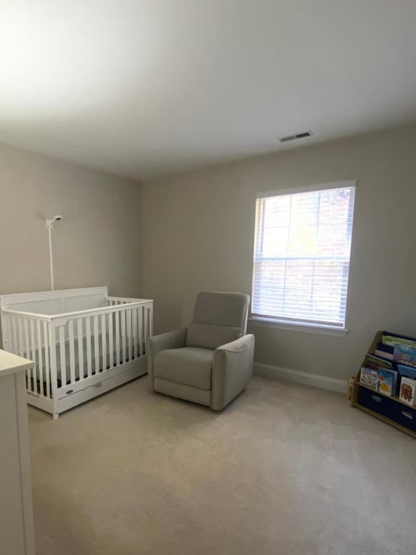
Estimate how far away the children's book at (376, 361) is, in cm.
248.8
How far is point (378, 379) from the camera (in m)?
2.422
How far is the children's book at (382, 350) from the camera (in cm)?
253.7
